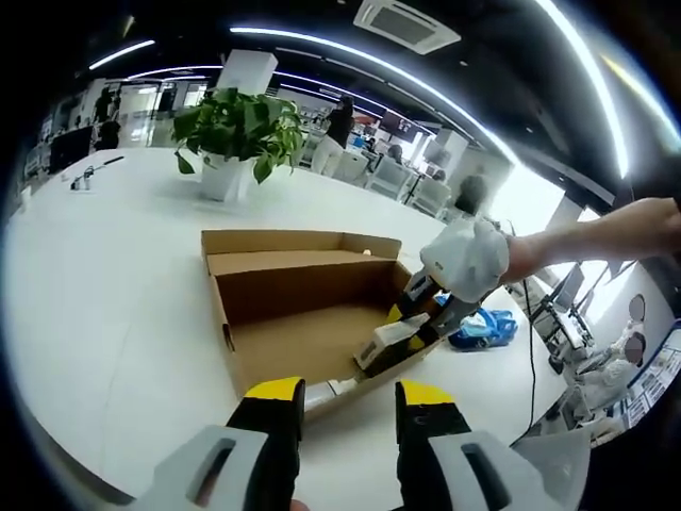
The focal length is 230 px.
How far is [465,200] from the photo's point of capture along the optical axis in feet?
9.922

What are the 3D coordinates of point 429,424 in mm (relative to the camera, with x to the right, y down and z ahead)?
(28, 52, 64)

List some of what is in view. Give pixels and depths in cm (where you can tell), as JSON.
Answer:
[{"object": "table", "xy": [106, 278]}, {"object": "potted green plant", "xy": [239, 127], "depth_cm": 33.5}, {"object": "carton", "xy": [383, 339], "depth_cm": 25.3}, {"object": "brown cardboard shoe box", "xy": [279, 285], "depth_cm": 26.2}]

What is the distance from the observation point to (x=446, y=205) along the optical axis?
3.166m

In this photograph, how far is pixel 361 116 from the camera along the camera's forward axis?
193.59 inches

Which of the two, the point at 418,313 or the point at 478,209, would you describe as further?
the point at 478,209

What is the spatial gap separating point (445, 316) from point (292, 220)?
43.3 cm

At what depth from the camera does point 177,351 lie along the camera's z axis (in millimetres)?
194

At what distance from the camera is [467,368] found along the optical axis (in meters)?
0.364

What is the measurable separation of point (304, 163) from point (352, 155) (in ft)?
2.108

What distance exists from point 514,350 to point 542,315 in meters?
0.639

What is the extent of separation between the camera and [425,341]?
26.3 centimetres

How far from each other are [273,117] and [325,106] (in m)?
6.238

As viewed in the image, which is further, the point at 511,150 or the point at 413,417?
the point at 511,150

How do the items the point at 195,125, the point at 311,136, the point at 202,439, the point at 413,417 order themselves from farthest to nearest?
the point at 311,136, the point at 195,125, the point at 413,417, the point at 202,439

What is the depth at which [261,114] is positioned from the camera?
0.332 metres

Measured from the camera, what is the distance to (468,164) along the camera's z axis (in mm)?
4698

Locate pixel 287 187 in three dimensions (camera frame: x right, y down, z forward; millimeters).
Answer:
(-218, -309, 717)
